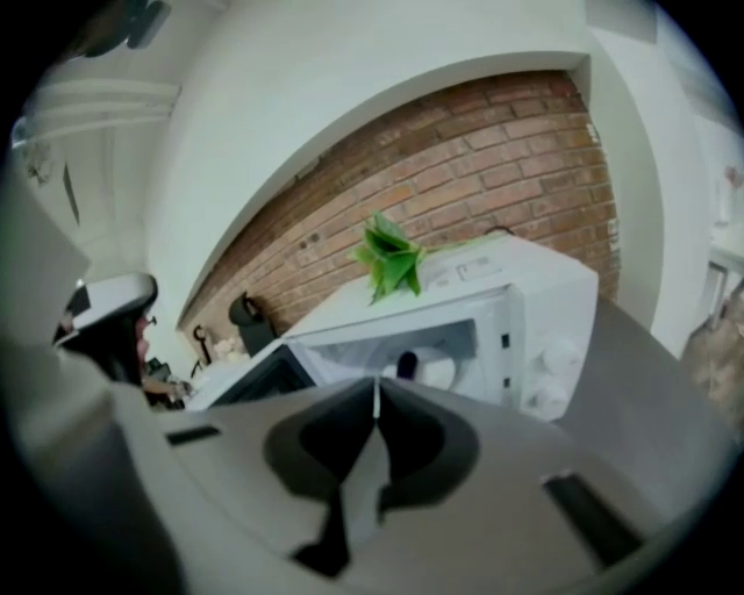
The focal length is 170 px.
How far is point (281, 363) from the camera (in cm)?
26.2
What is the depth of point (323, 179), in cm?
52.1
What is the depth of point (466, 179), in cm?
39.9
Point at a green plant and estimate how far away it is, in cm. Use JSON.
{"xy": [390, 258], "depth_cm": 24.7}
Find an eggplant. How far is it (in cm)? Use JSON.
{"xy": [402, 365], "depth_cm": 32.5}
